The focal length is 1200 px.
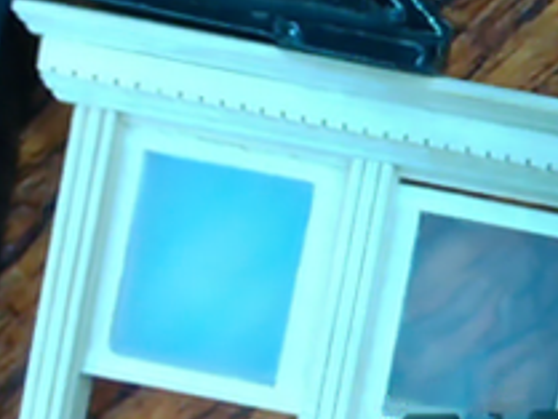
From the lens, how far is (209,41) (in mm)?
267

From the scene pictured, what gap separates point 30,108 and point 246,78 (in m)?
0.06

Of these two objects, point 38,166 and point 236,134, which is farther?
point 38,166

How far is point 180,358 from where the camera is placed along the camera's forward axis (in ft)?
0.96

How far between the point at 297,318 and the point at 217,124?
4.9 centimetres

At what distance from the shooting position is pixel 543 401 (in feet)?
0.93

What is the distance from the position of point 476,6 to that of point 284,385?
0.10 metres

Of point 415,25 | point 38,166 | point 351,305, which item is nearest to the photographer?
point 415,25

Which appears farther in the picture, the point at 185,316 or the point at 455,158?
the point at 185,316

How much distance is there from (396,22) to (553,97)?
44 mm

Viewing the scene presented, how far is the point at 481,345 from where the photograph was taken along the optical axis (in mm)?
284

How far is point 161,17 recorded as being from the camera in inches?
10.75

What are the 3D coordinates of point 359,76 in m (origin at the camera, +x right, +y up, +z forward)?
(0.017, 0.029, 0.261)

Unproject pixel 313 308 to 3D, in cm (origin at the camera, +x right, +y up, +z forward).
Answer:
(0.8, -2.3, 28.5)

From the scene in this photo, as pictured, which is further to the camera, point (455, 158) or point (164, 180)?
point (164, 180)

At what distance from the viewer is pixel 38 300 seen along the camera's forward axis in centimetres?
31.0

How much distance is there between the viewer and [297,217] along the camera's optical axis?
28.3 cm

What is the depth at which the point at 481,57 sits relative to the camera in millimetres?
278

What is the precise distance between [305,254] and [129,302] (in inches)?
1.67

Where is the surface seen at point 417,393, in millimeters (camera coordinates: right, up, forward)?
(33, -44, 288)

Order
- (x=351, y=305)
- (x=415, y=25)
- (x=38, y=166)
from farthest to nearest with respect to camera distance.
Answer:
(x=38, y=166) > (x=351, y=305) > (x=415, y=25)

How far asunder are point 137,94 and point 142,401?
7.8 centimetres

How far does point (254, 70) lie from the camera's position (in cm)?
26.6
